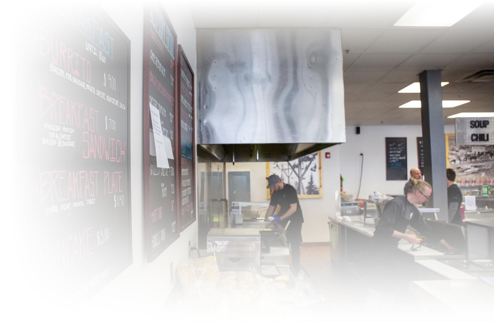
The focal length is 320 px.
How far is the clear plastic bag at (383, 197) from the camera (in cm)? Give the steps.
Edges: (373, 192), (392, 198)
True span ≈ 30.9 cm
Span in pixels = √((392 - 373)² + (198 - 192)²) = 20 px
Distance from the camera = focal length × true span / span in pixels = 320 × 30.9 / 20 = 494.4 cm
